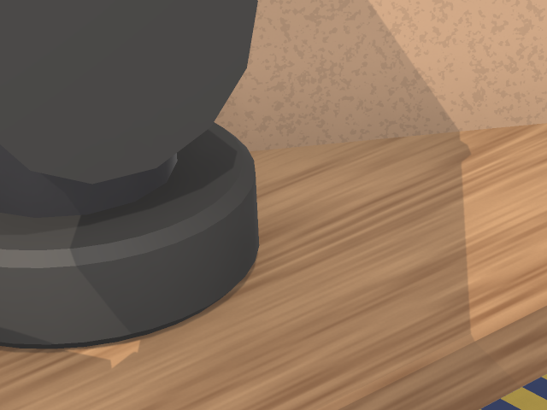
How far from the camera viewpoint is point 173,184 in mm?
610

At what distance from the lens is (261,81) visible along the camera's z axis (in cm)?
70.3

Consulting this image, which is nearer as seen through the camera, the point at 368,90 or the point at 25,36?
the point at 25,36

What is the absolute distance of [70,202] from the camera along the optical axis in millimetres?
590

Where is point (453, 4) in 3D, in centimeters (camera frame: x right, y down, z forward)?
(6.7, -7.5, 70.0)

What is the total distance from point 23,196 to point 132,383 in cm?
7.1

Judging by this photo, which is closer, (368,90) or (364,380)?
(364,380)

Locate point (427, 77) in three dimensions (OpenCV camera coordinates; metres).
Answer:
(0.059, -0.049, 0.712)

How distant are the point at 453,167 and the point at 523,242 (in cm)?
6.4

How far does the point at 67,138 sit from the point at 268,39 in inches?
6.06

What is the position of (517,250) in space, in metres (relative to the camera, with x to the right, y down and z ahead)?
(0.083, 0.015, 0.633)

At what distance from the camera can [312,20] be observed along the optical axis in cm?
69.5

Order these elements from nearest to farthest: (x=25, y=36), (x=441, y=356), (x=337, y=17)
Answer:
(x=25, y=36)
(x=441, y=356)
(x=337, y=17)

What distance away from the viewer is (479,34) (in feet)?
2.320

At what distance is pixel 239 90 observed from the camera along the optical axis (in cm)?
70.4

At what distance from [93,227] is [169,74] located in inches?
2.16

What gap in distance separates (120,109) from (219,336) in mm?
80

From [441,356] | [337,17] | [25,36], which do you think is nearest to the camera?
[25,36]

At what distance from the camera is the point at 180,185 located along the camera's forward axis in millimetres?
609

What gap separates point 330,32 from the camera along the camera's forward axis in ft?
2.291

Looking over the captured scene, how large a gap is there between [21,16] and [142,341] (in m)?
0.114

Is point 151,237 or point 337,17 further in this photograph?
point 337,17

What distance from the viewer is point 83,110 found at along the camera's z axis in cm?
56.0
